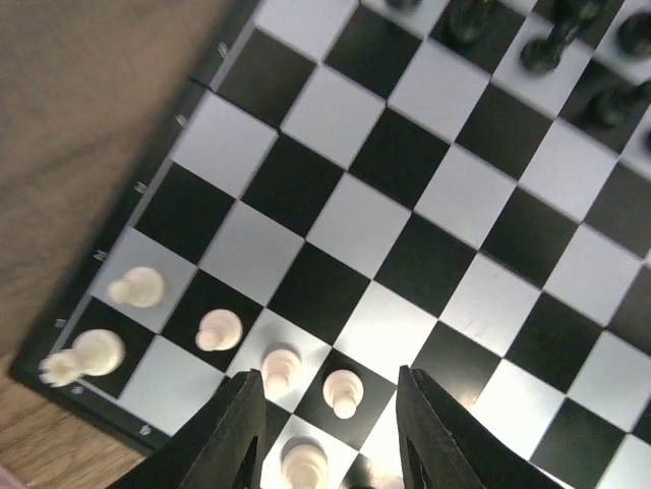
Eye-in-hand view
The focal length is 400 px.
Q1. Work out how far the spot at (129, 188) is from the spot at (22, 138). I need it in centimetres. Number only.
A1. 6.2

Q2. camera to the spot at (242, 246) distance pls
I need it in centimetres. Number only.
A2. 16.1

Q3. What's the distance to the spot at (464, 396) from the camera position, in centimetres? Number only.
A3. 16.3

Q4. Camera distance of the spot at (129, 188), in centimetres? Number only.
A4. 16.0

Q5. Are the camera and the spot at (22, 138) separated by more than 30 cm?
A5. no

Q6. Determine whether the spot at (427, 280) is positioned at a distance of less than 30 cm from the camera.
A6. yes

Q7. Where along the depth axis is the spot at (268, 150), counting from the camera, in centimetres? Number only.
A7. 16.1

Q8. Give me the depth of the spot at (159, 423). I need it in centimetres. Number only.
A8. 16.0

